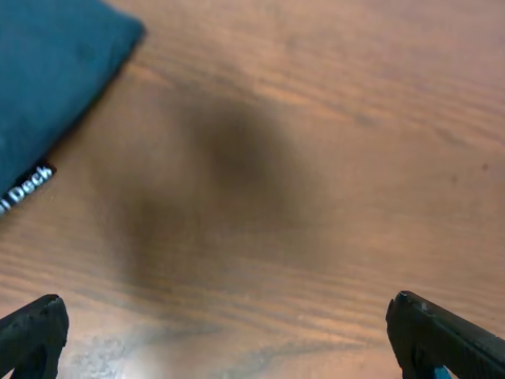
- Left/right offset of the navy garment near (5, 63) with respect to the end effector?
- 13.0 cm left.
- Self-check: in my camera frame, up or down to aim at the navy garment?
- Up.
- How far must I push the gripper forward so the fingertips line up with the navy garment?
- Around 13.9 cm.
